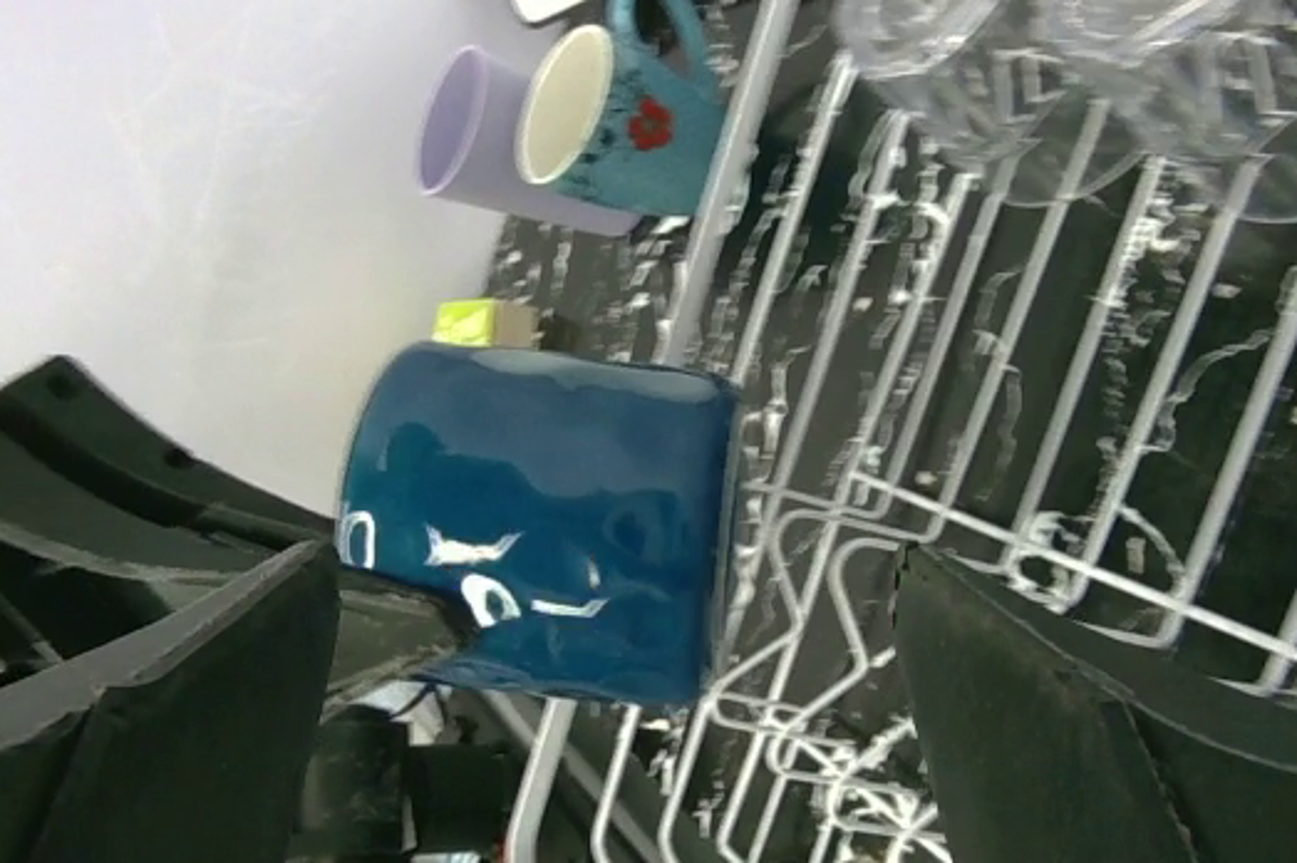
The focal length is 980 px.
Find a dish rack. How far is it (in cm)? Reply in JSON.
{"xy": [827, 524], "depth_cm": 42.9}
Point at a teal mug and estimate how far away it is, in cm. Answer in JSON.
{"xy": [618, 132], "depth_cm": 46.5}
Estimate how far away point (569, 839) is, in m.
0.532
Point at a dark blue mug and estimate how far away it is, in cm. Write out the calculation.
Location: (546, 487)
Edge pixels: (343, 501), (730, 543)
Size in the image = sqrt((730 - 343)^2 + (543 - 501)^2) = 389 px
Real size: about 8.6 cm
Distance = focal length * real size / size in the image = 980 * 8.6 / 389 = 21.7 cm
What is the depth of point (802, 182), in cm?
48.4
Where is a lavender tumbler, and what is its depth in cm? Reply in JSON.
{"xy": [474, 110], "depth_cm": 56.6}
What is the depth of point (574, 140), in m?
0.496
